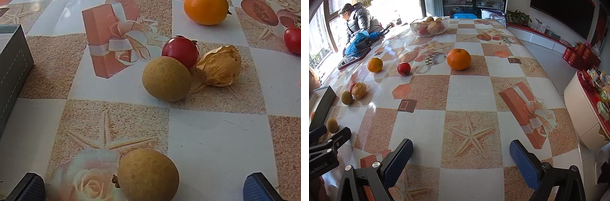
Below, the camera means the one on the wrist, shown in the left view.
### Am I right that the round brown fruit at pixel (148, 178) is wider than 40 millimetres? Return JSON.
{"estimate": false}

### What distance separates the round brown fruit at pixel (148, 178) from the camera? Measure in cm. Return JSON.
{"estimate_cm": 9.2}

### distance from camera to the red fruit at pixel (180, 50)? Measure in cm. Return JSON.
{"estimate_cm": 14.1}

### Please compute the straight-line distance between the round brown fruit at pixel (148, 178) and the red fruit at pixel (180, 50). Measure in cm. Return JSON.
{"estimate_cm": 8.3}

